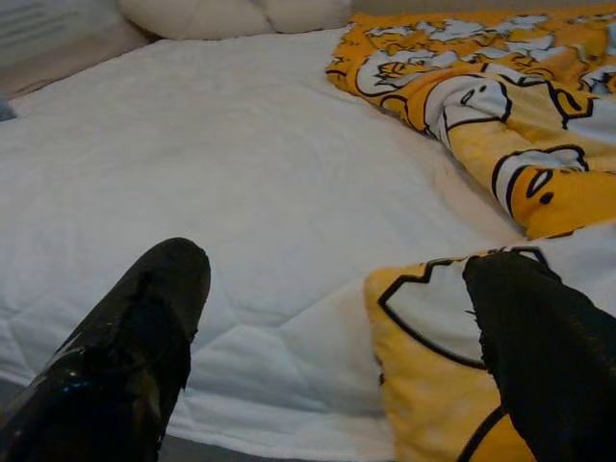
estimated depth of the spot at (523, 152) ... 14.6 inches.
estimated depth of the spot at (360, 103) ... 26.9 inches.
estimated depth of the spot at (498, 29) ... 37.6 inches.
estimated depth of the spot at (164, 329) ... 2.8 inches.
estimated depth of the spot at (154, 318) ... 2.8 inches.
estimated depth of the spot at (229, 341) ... 13.1 inches.
